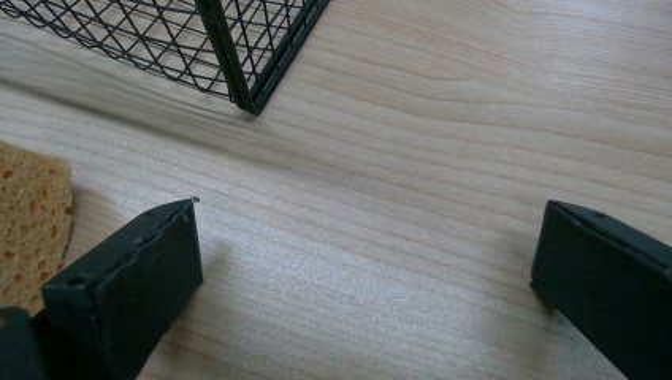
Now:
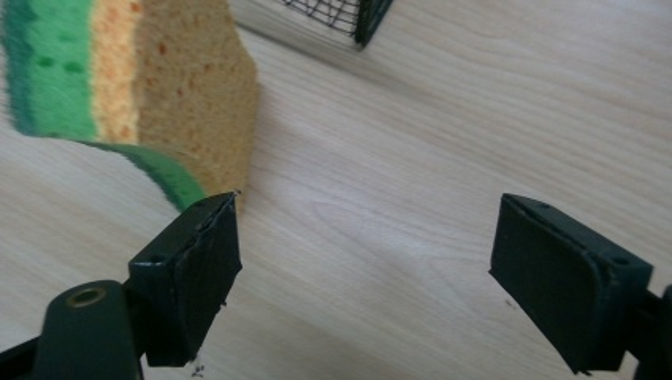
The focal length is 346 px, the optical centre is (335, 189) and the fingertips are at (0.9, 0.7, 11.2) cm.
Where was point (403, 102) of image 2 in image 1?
[320, 192]
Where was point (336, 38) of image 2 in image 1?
[216, 107]
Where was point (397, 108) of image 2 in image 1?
[310, 204]
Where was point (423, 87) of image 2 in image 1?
[353, 165]
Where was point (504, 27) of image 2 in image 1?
[466, 65]
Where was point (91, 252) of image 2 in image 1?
out of view
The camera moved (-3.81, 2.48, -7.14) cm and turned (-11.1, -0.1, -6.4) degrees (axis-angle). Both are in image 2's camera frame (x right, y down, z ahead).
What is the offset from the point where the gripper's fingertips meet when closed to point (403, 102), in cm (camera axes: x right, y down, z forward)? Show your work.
In image 1: (320, 192)
Lens distortion: small
Without the rotation = (320, 192) rotated by (11.1, 0.1, 6.4) degrees = (324, 123)
Parallax in x = 324 - 403 = -79 px
Pixels from centre = 324 - 335 = -11 px
Depth = (focal length × move right - pixels from centre × move ahead) / parallax = (346 × (-3.81) - (-11) × (-7.14)) / (-79) = (-1318.26 - 78.54) / (-79) = -1396.8 / (-79) = 17.7 cm
Right of the camera = (x - centre x) × depth / focal length = (403 - 335) × 17.7 / 346 = 3.5 cm
Down from the camera = (y - centre y) × depth / focal length = (102 - 189) × 17.7 / 346 = -4.5 cm
Offset = (right, down, depth) - fingertips = (3.5, -4.5, 17.7) - (0.9, 0.7, 11.2) = (2.6, -5.2, 6.5) cm
Between the fingers? no
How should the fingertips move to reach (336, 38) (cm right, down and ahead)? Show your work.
In image 1: (216, 107)
Lens distortion: small
Without the rotation = (216, 107) rotated by (11.1, 0.1, 6.4) degrees = (223, 18)
Parallax in x = 223 - 336 = -113 px
Pixels from centre = 223 - 335 = -112 px
Depth = (focal length × move right - pixels from centre × move ahead) / parallax = (346 × (-3.81) - (-112) × (-7.14)) / (-113) = (-1318.26 - 799.68) / (-113) = -2117.94 / (-113) = 18.7 cm
Right of the camera = (x - centre x) × depth / focal length = (336 - 335) × 18.7 / 346 = 0.1 cm
Down from the camera = (y - centre y) × depth / focal length = (38 - 189) × 18.7 / 346 = -8.2 cm
Offset = (right, down, depth) - fingertips = (0.1, -8.2, 18.7) - (0.9, 0.7, 11.2) = (-0.8, -8.9, 7.5) cm
Between the fingers? no
